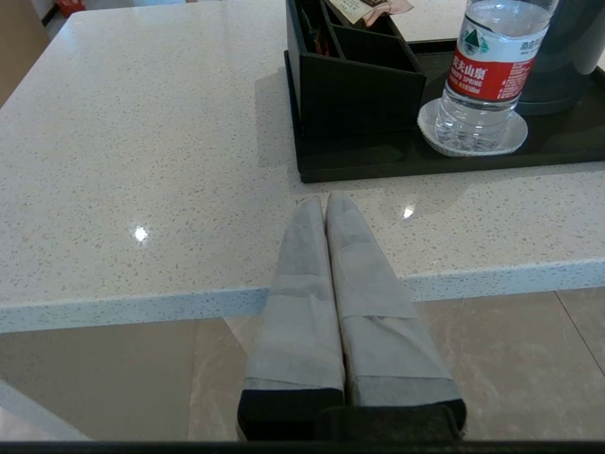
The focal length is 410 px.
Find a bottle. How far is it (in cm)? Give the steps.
Position in the image: (505, 24)
Opposite edges: (453, 60), (524, 80)
Span in pixels = √((524 - 453)² + (80 - 60)²) = 74 px
Actual span ≈ 5.9 cm
Distance from the camera = focal length × actual span / span in pixels = 410 × 5.9 / 74 = 32.7 cm
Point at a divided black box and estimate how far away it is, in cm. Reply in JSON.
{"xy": [359, 84], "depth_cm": 38.2}
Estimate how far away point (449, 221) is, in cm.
34.7
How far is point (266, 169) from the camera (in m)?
0.402
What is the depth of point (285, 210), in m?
0.363
